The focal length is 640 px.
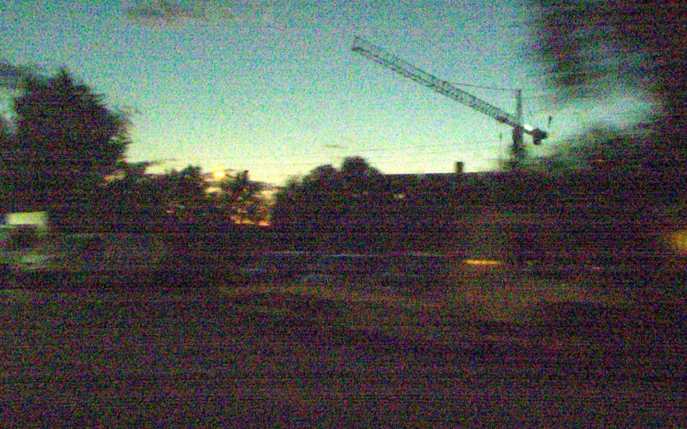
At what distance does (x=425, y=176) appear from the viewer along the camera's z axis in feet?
201

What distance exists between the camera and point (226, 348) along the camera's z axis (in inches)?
394

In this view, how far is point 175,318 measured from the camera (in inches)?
551

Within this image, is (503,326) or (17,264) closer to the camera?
(503,326)

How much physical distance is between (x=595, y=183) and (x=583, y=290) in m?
3.74

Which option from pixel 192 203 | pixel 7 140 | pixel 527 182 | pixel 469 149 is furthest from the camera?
pixel 192 203

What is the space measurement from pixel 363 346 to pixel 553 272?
3.35 metres

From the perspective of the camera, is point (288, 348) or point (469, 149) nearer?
point (288, 348)

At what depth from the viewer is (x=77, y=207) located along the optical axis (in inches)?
1143

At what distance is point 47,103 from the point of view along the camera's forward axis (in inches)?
1064

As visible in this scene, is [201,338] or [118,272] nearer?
[201,338]

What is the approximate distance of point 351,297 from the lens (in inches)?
399

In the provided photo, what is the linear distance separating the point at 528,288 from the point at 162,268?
17.6 metres

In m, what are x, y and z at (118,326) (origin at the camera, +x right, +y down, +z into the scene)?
(-4.31, 2.07, 12.39)

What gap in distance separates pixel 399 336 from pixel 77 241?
657 inches

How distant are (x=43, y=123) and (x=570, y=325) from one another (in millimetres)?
25087

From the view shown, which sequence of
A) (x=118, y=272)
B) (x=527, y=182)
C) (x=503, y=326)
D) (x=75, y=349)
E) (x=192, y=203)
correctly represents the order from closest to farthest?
(x=503, y=326), (x=75, y=349), (x=527, y=182), (x=118, y=272), (x=192, y=203)

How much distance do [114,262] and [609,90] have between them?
17.5m

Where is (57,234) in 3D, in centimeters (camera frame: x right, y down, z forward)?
(-1004, 71, 2288)

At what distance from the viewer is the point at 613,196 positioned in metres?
11.2

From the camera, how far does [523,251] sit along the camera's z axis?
10609 millimetres

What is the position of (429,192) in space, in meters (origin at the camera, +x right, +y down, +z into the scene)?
(8.23, -1.97, 60.64)

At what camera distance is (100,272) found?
21.4 m
